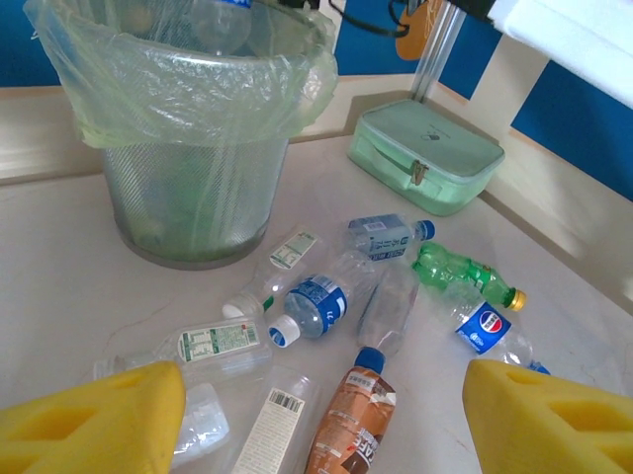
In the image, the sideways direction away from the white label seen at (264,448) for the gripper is right.
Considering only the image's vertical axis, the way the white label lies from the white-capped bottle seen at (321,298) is down.
